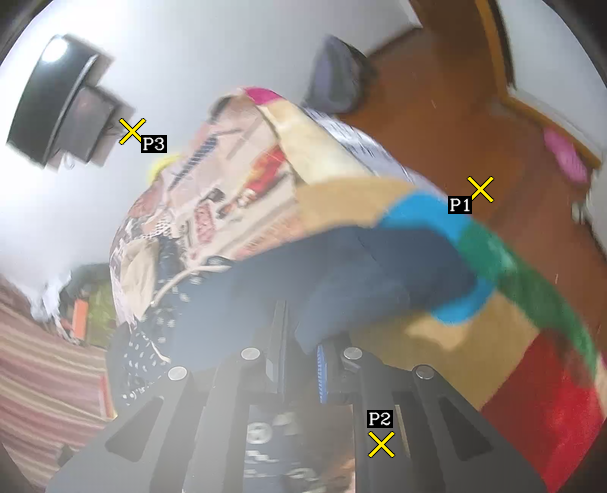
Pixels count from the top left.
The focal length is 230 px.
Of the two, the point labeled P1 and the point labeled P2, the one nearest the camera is the point labeled P2.
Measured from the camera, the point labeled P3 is 94 centimeters away.
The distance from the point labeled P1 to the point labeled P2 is 83 centimeters.
